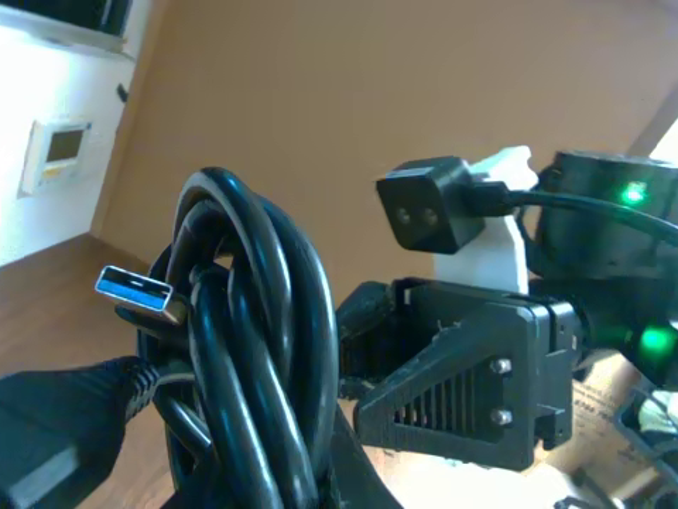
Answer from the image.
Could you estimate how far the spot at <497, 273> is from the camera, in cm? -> 22.6 centimetres
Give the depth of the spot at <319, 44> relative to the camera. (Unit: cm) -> 79.1 centimetres
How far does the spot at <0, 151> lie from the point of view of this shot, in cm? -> 60.3 centimetres
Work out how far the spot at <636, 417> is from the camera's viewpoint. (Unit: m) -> 2.264 metres
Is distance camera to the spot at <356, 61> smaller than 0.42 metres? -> no
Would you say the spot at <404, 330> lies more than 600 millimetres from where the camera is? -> no
